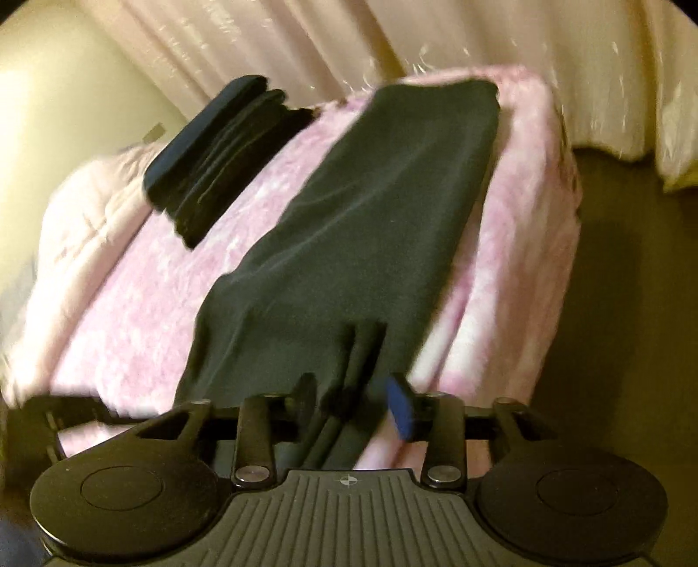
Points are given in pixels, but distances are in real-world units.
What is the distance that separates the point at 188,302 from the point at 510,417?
1.314 feet

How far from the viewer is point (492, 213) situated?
0.592 feet

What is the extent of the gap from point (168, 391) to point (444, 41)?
3.785 feet

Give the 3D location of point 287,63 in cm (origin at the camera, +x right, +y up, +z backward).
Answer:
(-25.7, 101.4, -110.7)

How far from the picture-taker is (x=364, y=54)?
864 mm

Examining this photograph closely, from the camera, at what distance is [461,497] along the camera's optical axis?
4.9 cm

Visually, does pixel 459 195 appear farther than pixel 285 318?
No

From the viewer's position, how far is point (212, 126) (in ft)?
1.465

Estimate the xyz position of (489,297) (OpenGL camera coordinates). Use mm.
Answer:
(75, 2, -161)

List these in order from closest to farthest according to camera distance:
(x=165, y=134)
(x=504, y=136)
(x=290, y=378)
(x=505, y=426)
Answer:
1. (x=505, y=426)
2. (x=290, y=378)
3. (x=504, y=136)
4. (x=165, y=134)

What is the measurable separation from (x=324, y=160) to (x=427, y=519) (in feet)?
1.006

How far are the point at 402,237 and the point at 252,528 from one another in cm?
19.4

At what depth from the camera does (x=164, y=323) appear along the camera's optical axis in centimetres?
39.8

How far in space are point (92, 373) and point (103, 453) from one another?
633 mm

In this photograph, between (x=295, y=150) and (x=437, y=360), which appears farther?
(x=295, y=150)

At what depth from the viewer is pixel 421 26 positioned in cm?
74.9

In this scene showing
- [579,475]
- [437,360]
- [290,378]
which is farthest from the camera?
[290,378]

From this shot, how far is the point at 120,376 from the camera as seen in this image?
0.406m

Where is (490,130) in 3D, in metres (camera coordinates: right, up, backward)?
(0.111, 0.132, -0.209)

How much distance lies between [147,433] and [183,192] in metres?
0.507

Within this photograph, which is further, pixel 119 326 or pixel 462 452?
pixel 119 326

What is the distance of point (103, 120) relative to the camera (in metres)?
1.387

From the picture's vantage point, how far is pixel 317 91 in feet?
3.858
